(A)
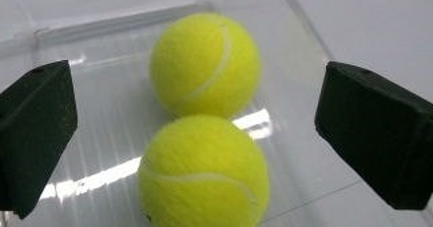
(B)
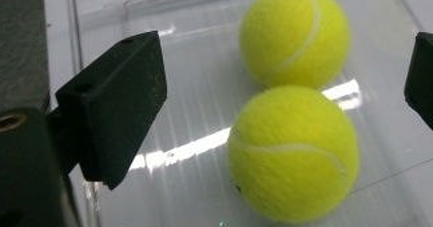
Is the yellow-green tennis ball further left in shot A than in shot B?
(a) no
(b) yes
(b) yes
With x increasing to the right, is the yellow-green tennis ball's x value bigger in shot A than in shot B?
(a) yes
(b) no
(b) no
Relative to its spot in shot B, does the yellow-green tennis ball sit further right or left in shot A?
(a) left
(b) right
(a) left
